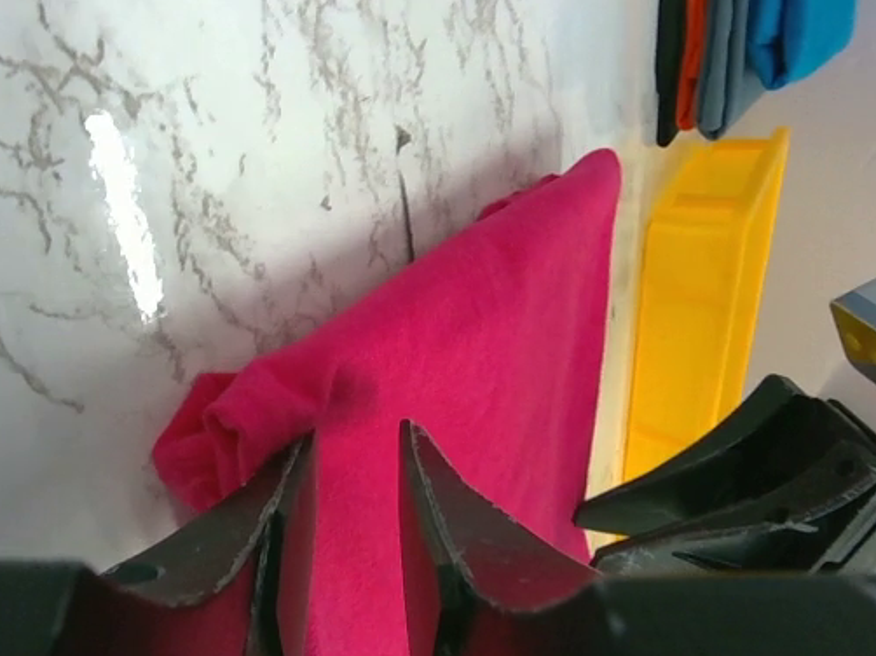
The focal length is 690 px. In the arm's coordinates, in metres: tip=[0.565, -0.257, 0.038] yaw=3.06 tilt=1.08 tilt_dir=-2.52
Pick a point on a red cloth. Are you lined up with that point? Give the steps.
Red cloth: at (477, 346)
Going straight down, the gripper lands at: (333, 428)
Offset right in the picture: about 0.066 m
Offset up in the picture: about 0.004 m
Picture right, in the arm's axes = (cos(yaw), sin(yaw)) = (cos(3.06), sin(3.06)) = (-0.997, 0.082)
Picture up, in the arm's axes = (-sin(yaw), cos(yaw)) = (-0.082, -0.997)
Move = offset right * picture right + offset up * picture up = 0.066 * (-0.997, 0.082) + 0.004 * (-0.082, -0.997) = (-0.066, 0.001) m
New position = tip + move = (0.565, -0.257) + (-0.066, 0.001) = (0.499, -0.256) m
Length of the move = sqrt((-0.066)^2 + 0.001^2) = 0.066 m
Lined up (within 0.02 m)? 0.066 >= 0.02, so no
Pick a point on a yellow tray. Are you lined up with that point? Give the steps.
Yellow tray: at (709, 232)
Going straight down, the gripper lands at: (333, 428)
Offset right in the picture: about 0.374 m
Offset up in the picture: about 0.011 m
Picture right, in the arm's axes = (cos(yaw), sin(yaw)) = (cos(3.06), sin(3.06)) = (-0.997, 0.082)
Picture up, in the arm's axes = (-sin(yaw), cos(yaw)) = (-0.082, -0.997)
Move = offset right * picture right + offset up * picture up = 0.374 * (-0.997, 0.082) + 0.011 * (-0.082, -0.997) = (-0.374, 0.020) m
New position = tip + move = (0.565, -0.257) + (-0.374, 0.020) = (0.191, -0.237) m
Length of the move = sqrt((-0.374)^2 + 0.020^2) = 0.375 m
Lined up (within 0.02 m)? 0.375 >= 0.02, so no
